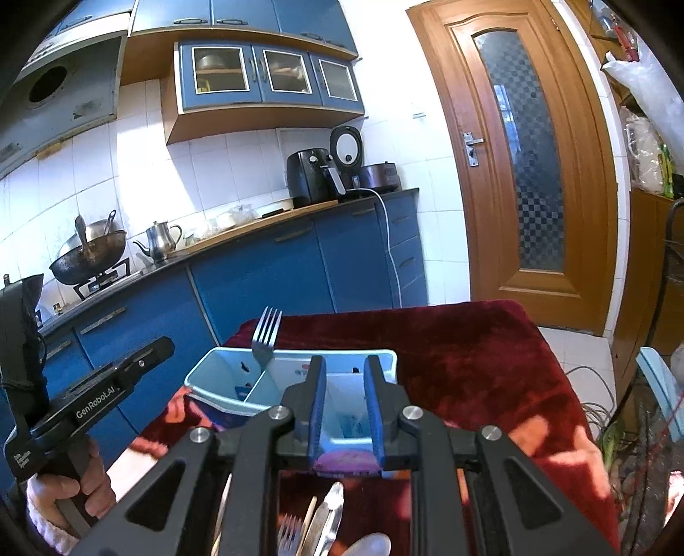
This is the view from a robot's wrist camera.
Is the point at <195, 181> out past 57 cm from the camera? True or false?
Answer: true
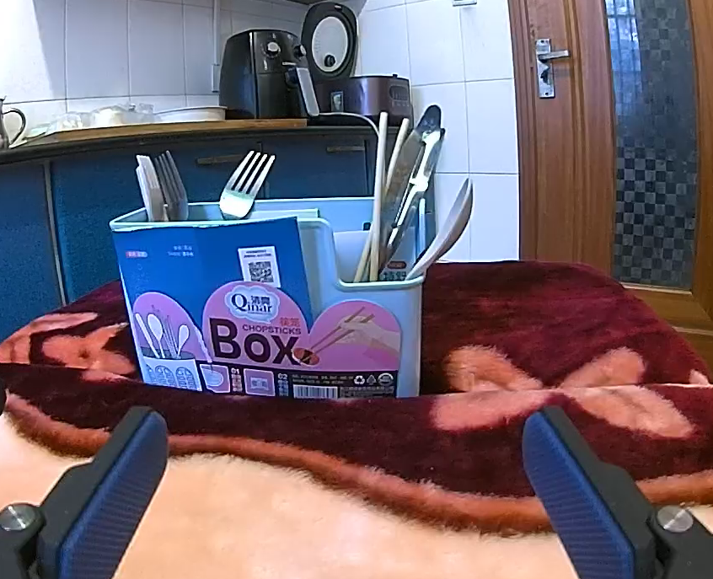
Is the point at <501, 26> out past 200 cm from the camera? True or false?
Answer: false
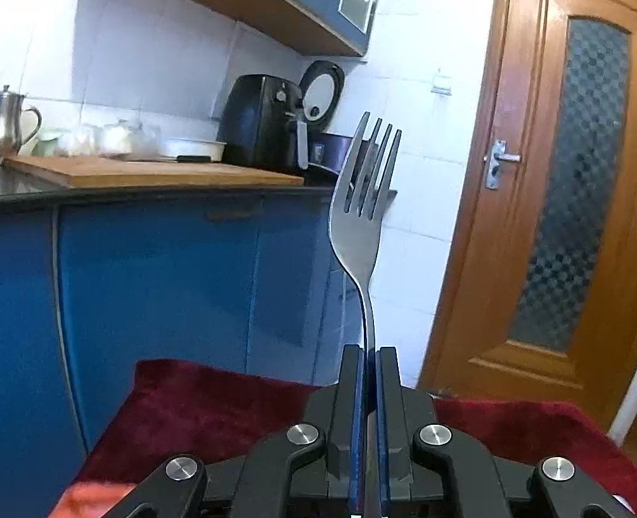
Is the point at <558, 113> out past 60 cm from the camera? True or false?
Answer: true
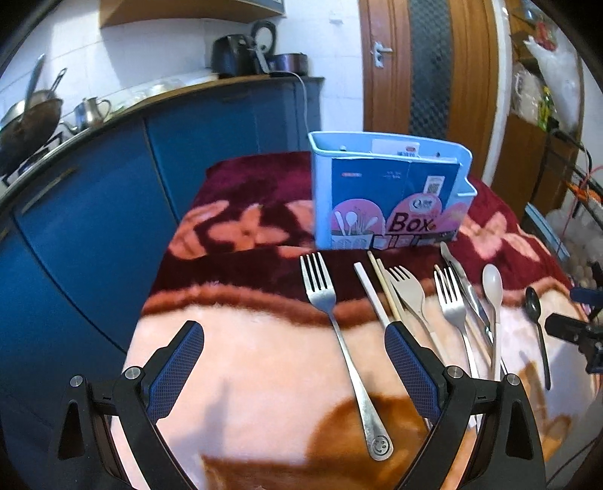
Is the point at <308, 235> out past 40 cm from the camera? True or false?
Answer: false
